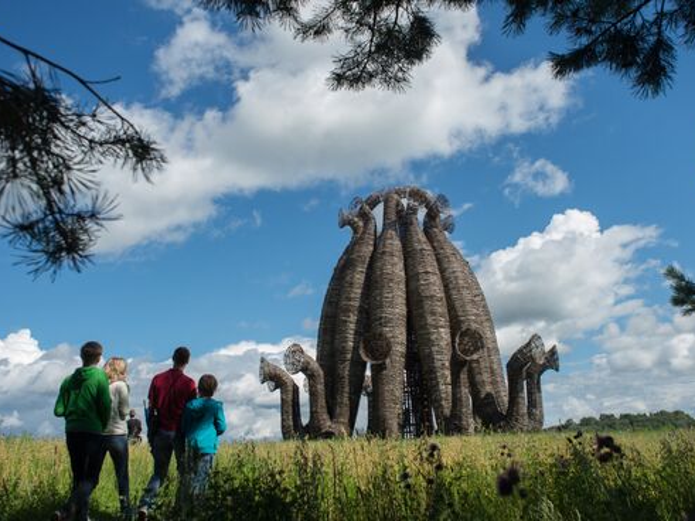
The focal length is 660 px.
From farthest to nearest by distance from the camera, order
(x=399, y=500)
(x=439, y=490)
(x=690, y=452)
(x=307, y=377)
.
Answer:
1. (x=307, y=377)
2. (x=690, y=452)
3. (x=399, y=500)
4. (x=439, y=490)

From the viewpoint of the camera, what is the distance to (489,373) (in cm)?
1562

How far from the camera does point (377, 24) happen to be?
20.8ft

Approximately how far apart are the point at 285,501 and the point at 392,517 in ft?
2.65

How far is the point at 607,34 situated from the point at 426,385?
11.3 meters

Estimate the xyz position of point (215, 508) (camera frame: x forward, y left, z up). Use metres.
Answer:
(4.77, 0.95, -1.80)

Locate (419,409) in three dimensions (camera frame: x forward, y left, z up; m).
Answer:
(16.82, -1.86, -3.84)

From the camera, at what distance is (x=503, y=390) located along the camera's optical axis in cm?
1574

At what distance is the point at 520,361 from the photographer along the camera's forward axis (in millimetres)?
15007

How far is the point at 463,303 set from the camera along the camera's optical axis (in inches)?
632

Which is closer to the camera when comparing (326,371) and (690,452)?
(690,452)

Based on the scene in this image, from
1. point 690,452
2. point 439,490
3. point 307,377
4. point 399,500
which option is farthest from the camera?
point 307,377

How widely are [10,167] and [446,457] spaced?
6.14 m

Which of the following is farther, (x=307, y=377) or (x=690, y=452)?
(x=307, y=377)

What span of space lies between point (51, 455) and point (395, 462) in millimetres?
5167

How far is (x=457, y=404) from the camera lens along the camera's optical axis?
14778 mm

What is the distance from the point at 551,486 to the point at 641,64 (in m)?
3.78

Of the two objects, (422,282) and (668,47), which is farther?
(422,282)

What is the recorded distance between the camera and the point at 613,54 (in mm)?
5710

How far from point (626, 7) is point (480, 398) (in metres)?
11.2

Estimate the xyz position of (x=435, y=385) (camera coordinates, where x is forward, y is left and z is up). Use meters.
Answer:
(15.27, -2.05, -2.93)

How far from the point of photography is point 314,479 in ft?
15.9

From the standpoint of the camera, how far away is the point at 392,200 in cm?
1739
